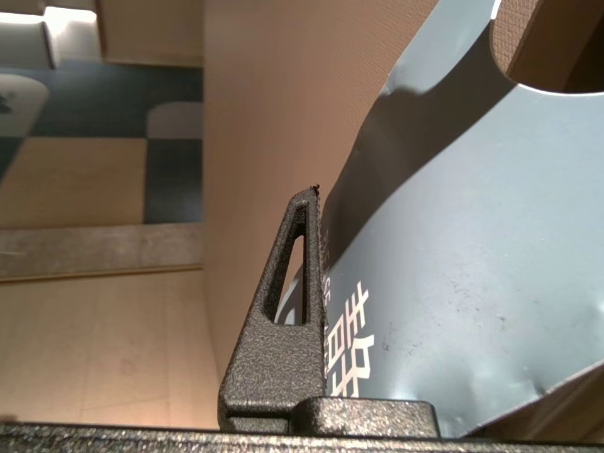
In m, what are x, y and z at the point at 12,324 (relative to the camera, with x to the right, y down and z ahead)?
(-0.796, 0.271, 1.103)

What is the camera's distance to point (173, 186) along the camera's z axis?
1.70m

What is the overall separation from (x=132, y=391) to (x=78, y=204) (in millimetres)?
842

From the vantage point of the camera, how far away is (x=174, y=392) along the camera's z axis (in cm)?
100.6

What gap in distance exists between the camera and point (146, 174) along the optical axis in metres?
1.75

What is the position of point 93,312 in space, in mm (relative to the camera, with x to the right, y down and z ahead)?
(-602, 248, 1165)

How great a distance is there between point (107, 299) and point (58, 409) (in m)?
0.34

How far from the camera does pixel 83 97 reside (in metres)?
2.25

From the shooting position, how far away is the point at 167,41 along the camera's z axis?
2.78 m

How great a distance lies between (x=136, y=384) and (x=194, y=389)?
145 millimetres

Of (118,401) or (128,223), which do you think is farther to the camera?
(128,223)

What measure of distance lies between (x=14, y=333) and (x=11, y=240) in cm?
39.6

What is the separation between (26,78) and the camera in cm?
236.1

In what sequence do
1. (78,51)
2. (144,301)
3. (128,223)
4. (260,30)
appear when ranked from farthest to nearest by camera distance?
(78,51) > (128,223) > (144,301) > (260,30)

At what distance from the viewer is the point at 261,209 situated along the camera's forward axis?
0.51 meters

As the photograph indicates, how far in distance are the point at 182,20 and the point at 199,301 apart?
2254mm

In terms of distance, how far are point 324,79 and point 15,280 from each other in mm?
1306

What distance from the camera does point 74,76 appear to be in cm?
246.4

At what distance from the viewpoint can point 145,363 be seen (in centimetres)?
106.0

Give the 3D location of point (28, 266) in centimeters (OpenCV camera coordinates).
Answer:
(-86.0, 12.6, 126.3)

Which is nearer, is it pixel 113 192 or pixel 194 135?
pixel 113 192

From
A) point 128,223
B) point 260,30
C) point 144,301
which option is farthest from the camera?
point 128,223

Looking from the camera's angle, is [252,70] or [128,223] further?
[128,223]
